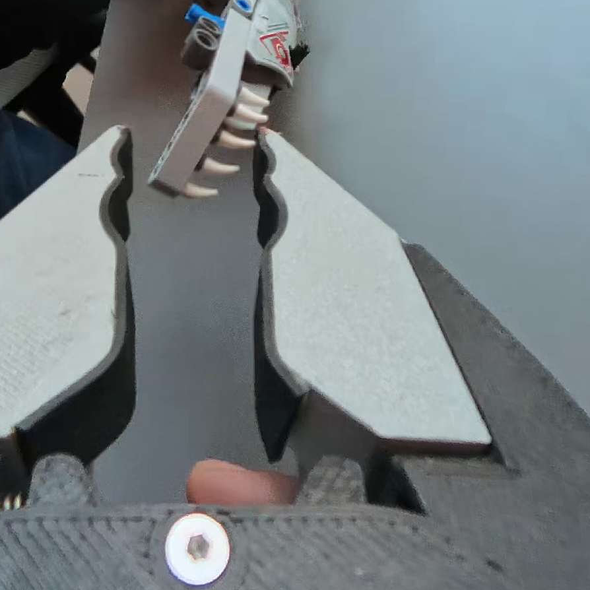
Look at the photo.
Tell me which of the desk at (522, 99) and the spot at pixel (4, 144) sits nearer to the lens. the desk at (522, 99)
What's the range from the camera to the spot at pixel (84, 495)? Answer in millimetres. 60 mm
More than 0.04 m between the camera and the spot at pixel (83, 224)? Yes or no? yes
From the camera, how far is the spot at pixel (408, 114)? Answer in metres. 0.170 m
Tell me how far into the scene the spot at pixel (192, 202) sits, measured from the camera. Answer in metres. 0.202 m
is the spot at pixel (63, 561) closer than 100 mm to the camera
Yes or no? yes
